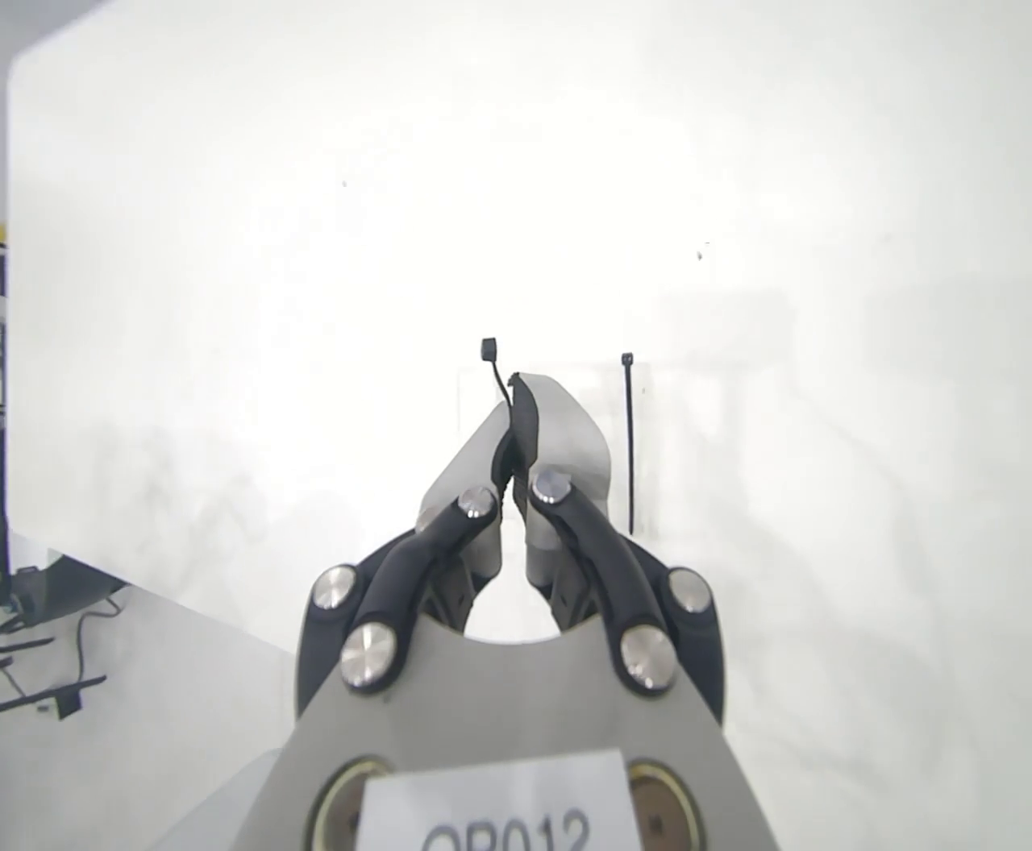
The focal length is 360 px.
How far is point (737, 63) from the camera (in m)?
0.172
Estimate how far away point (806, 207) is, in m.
0.162
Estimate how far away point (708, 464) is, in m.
0.177
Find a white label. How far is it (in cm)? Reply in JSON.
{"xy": [557, 802], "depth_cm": 4.4}
